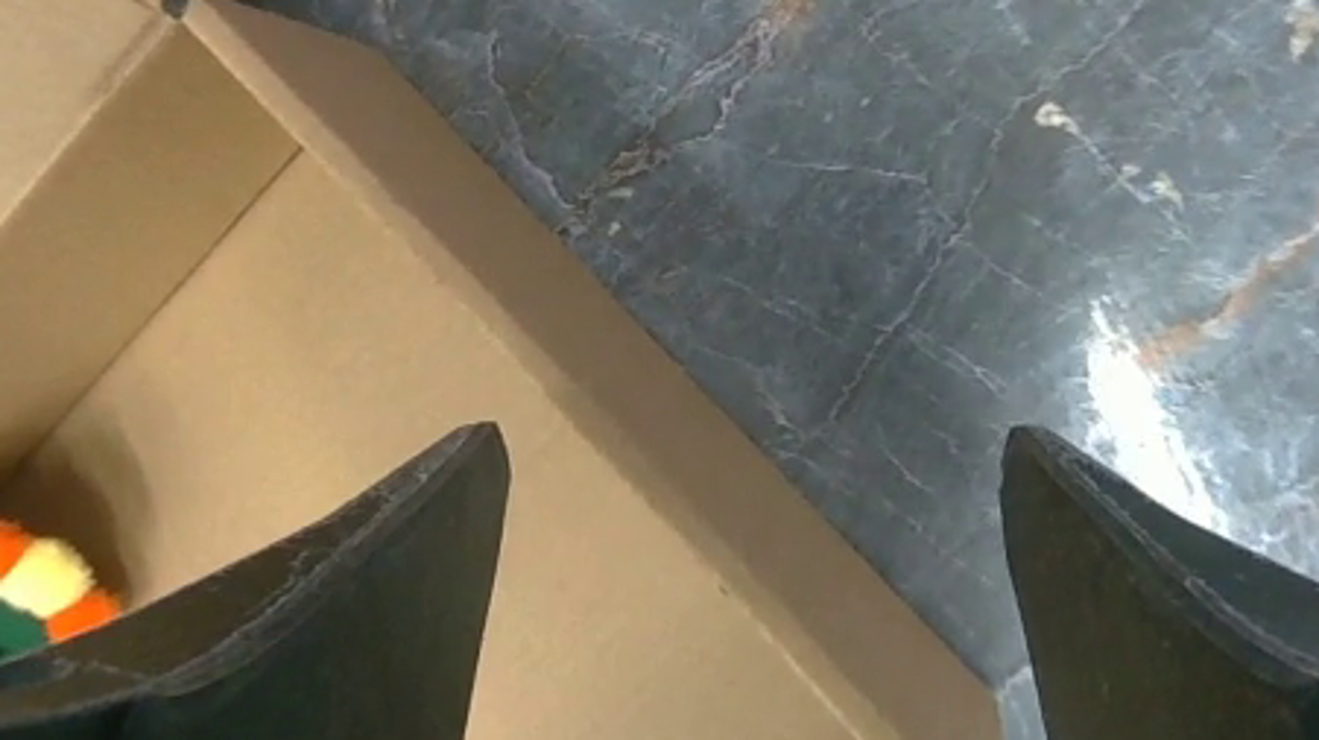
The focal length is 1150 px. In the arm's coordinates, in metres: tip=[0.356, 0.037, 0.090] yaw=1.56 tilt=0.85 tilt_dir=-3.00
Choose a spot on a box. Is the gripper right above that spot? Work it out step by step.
Box: at (176, 270)
Spot straight below the gripper: (823, 389)
Error right in the image ≈ -0.134 m
Error up in the image ≈ 0.026 m
Image right, in the arm's axes = (cos(yaw), sin(yaw)) = (cos(1.56), sin(1.56)) = (0.011, 1.000)
Image up, in the arm's axes = (-sin(yaw), cos(yaw)) = (-1.000, 0.011)
Move = error right × image right + error up × image up = -0.134 × (0.011, 1.000) + 0.026 × (-1.000, 0.011) = (-0.027, -0.134) m
Goal = tip + move = (0.356, 0.037) + (-0.027, -0.134) = (0.329, -0.097) m
Length of the move = √((-0.027)² + (-0.134)²) = 0.137 m
Lined up (within 0.02 m)? 0.137 ≥ 0.02, so no
